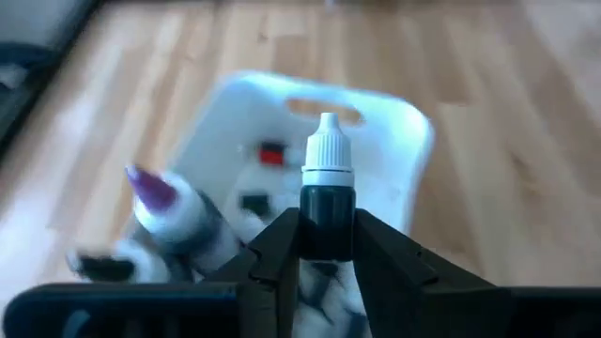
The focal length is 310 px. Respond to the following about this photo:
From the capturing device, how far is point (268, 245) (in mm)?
75

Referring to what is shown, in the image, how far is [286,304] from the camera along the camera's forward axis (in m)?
0.07

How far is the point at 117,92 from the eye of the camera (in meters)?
0.32

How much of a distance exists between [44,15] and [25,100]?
0.14 meters

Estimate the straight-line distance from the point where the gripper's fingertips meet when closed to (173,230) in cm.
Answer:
7.6

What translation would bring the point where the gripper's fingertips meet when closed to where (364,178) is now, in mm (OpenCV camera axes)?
(37, -14, 123)

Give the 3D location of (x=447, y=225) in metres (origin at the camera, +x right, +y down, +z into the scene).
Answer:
(0.110, 0.040, 0.229)

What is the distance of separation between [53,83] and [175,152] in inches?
7.18

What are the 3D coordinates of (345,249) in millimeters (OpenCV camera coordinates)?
(13, 24, 94)

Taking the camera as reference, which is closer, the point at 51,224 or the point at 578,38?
the point at 51,224

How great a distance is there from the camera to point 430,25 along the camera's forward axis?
354 mm

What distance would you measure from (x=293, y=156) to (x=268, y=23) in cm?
20.7

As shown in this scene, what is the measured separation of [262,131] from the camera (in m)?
0.25

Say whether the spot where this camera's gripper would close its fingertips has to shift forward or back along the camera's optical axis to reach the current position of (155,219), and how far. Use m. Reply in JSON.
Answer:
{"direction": "forward", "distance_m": 0.028}

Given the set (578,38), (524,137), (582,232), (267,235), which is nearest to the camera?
(267,235)

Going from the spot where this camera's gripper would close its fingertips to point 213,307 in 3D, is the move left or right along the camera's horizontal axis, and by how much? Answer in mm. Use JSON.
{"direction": "left", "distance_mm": 20}

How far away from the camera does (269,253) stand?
70mm

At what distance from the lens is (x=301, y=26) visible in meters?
0.36

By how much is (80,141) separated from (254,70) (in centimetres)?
18.2

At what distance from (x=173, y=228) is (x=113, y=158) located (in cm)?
17.8

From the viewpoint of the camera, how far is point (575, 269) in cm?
20.9

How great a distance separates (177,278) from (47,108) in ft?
0.93

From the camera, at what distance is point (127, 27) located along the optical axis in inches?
14.79

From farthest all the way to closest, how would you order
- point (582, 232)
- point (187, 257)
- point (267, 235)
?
point (582, 232), point (187, 257), point (267, 235)

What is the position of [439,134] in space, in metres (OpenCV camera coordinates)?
(0.123, -0.034, 0.273)

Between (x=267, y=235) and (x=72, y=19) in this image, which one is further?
(x=72, y=19)
